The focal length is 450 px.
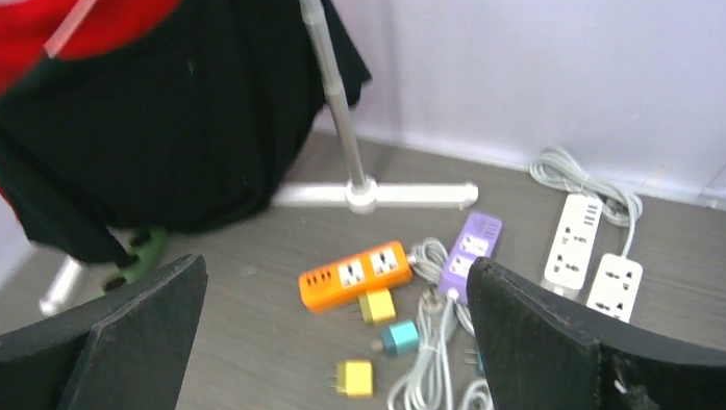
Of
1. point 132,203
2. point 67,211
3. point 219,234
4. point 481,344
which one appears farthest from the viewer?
point 219,234

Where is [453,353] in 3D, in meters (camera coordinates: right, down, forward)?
(0.118, 0.195, 0.593)

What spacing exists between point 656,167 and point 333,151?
20.72 inches

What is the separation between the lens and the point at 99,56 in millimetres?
418

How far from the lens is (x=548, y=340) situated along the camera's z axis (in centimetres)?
9.1

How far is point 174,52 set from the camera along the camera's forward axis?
18.57 inches

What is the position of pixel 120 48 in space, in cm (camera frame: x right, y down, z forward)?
(-23.8, -15.3, 42.9)

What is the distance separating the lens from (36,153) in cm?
43.1

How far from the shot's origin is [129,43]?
432mm

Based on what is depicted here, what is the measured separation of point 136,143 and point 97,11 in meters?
0.138

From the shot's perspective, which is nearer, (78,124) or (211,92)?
(78,124)

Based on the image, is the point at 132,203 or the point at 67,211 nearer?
the point at 67,211

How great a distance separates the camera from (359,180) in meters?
0.714

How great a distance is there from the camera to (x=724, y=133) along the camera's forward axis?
2.055 ft

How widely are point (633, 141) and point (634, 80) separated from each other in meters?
0.107

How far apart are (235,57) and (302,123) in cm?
16.5

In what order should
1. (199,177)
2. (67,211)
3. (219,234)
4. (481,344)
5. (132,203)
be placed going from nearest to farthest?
(481,344)
(67,211)
(132,203)
(199,177)
(219,234)

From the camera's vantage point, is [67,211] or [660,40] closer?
[67,211]

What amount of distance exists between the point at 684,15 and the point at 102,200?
70.8cm

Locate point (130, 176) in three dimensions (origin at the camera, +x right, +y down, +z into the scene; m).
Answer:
(-0.272, -0.034, 0.514)

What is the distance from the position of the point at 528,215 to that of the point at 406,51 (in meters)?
0.320

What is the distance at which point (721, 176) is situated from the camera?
676mm

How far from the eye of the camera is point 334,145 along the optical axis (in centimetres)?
85.6
